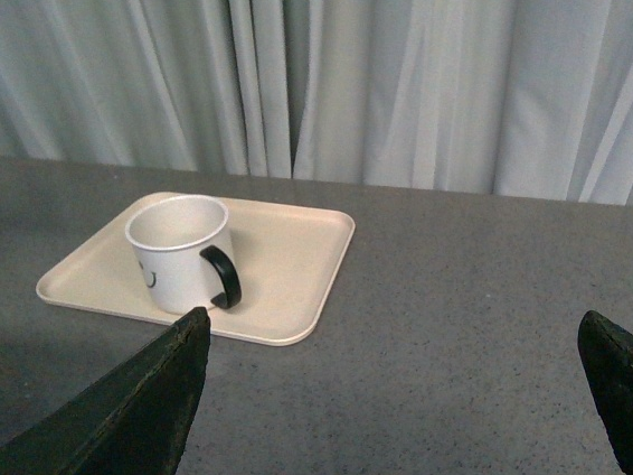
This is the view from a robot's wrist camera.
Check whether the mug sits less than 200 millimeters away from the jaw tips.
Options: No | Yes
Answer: No
